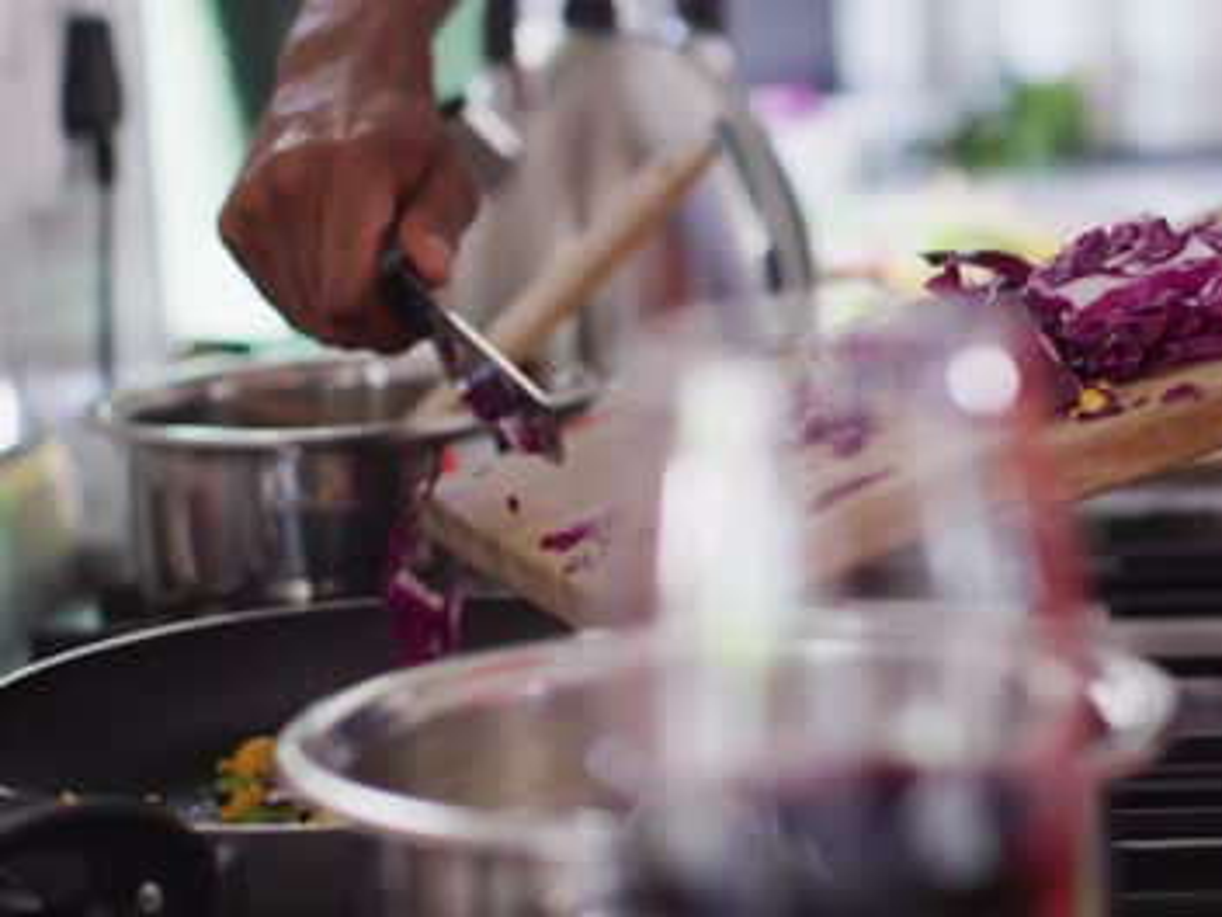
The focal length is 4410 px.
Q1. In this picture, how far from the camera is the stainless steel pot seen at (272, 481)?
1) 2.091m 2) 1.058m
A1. 1

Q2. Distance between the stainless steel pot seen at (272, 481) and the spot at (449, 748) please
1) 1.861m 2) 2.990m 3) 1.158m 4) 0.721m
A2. 4

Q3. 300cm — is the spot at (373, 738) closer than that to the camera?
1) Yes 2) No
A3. 1

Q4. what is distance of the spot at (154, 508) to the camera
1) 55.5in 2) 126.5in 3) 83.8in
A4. 3

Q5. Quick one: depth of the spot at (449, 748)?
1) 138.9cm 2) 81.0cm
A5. 1

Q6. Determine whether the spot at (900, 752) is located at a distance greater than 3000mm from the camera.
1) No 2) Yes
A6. 1

